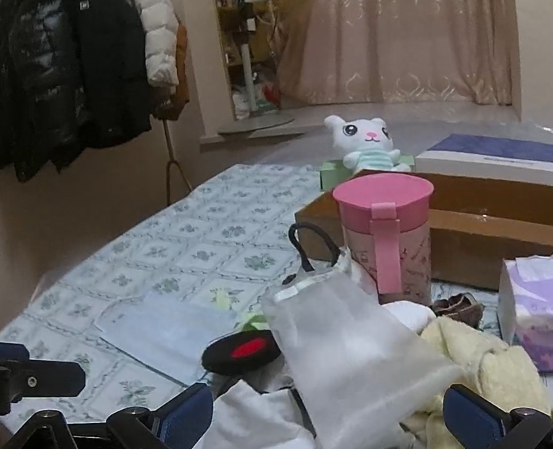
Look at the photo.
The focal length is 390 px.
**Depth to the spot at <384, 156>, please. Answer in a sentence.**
The picture puts the spot at <384, 156> at a depth of 72.0 cm.

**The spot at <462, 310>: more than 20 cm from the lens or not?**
yes

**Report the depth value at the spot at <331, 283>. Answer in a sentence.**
The camera's distance to the spot at <331, 283> comes out to 31.1 cm.

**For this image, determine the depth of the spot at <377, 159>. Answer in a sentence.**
In camera coordinates, the spot at <377, 159> has a depth of 71.1 cm.

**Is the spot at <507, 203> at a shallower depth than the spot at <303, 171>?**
yes

